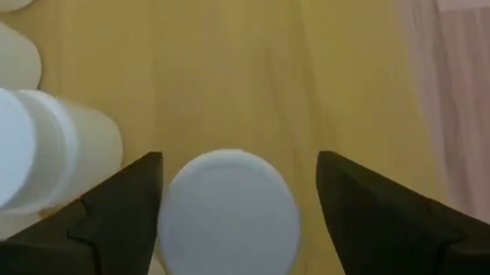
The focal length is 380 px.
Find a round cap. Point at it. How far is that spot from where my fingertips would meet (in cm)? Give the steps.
Where the fingertips would meet: at (243, 165), depth ≈ 10.9 cm
Round cap: at (228, 222), depth ≈ 9.3 cm
Forward = object depth - fingertip depth = 9.3 - 10.9 = -1.6 cm
Right of the fingertips ≈ -0.5 cm
Down from the fingertips ≈ 1.2 cm
Total distance = √(forward² + right² + down²) = √((-1.6)² + (-0.5)² + 1.2²) = 2.1 cm
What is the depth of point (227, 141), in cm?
16.7
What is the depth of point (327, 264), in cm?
15.5
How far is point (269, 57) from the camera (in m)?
0.171
